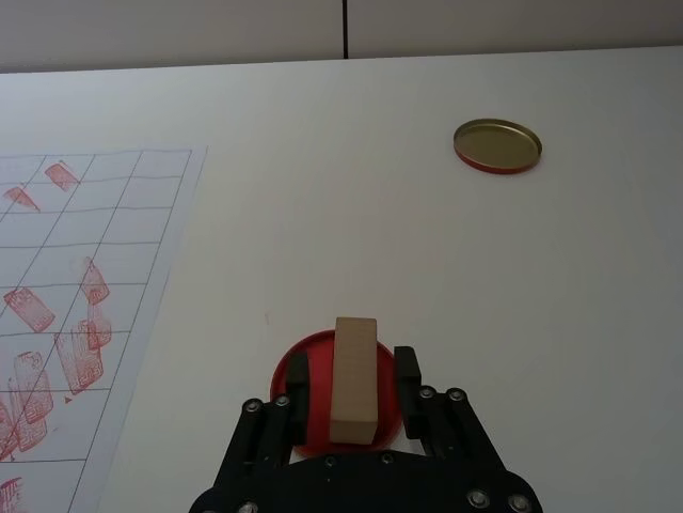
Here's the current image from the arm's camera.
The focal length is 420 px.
Q: Pixel [43, 341] — depth? Roughly is fine.
A: Roughly 23 cm.
Q: Pixel [173, 122] — depth? Roughly is fine.
A: Roughly 36 cm.
Q: Pixel [41, 332] — depth? Roughly is fine.
A: Roughly 24 cm.
Q: Pixel [526, 32] — depth? Roughly is fine.
A: Roughly 43 cm.
Q: Pixel [152, 15] — depth? Roughly is fine.
A: Roughly 40 cm.
